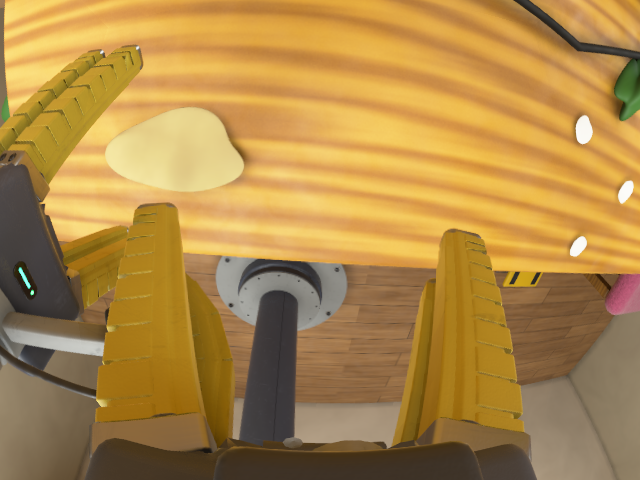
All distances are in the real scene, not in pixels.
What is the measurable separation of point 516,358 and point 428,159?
2122 millimetres

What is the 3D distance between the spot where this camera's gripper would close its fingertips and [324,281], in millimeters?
1107

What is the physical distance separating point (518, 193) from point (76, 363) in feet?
6.850

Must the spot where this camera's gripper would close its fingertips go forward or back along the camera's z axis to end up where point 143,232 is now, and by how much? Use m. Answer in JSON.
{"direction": "back", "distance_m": 0.043}

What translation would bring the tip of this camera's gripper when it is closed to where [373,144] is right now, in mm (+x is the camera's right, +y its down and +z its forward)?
(51, -90, 115)

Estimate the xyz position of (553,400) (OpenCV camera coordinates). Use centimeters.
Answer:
(191.3, 131.5, 183.5)

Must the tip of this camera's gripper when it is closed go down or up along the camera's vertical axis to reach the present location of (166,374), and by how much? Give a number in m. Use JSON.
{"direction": "down", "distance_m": 0.023}

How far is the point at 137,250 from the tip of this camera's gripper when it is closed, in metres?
0.078

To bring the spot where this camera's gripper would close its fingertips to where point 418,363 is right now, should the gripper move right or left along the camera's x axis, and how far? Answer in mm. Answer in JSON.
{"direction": "right", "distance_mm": 42}

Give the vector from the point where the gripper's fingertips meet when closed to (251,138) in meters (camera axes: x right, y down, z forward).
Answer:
(-0.054, -0.094, 0.109)

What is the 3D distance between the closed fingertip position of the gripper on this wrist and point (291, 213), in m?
0.155

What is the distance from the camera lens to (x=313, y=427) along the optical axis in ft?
5.634

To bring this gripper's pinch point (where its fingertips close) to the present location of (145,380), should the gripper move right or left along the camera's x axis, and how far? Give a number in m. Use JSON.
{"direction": "left", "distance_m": 0.033}

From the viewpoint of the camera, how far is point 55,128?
98 millimetres

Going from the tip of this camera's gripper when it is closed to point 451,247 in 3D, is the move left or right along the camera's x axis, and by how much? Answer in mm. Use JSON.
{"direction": "right", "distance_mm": 60}

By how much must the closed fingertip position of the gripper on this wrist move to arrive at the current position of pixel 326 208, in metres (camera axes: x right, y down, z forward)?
(0.011, -0.036, 0.148)

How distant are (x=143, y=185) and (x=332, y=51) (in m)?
0.215

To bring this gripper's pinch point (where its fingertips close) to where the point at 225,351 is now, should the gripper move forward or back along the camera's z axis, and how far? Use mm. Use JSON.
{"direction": "back", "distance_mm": 43}

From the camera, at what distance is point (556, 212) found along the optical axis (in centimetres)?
30.1

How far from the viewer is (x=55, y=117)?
0.315 feet
